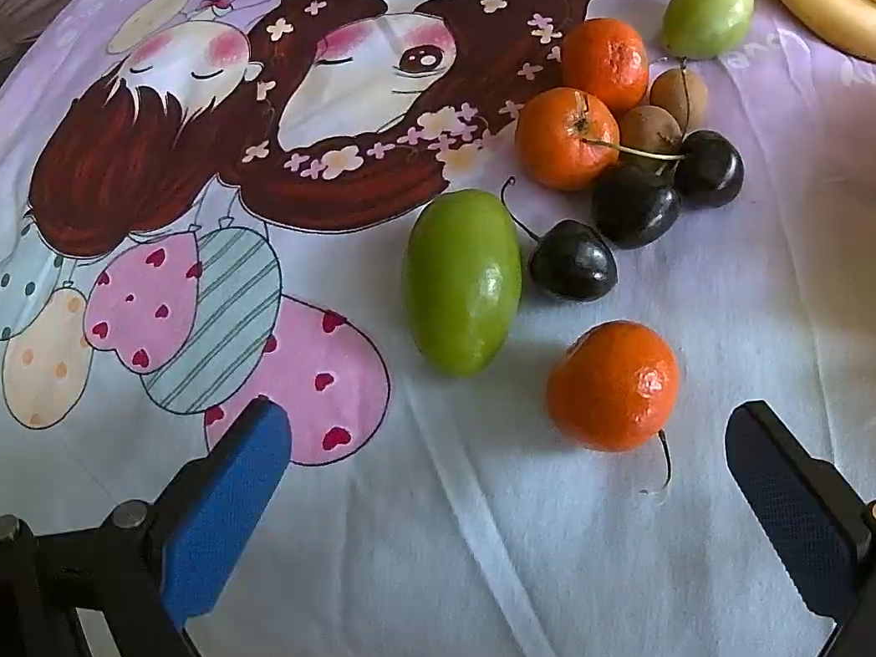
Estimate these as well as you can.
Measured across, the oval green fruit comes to 1.4 inches.
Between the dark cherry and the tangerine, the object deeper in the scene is the dark cherry.
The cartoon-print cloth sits 5.0 inches from the camera.
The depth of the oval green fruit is 5.5 inches.
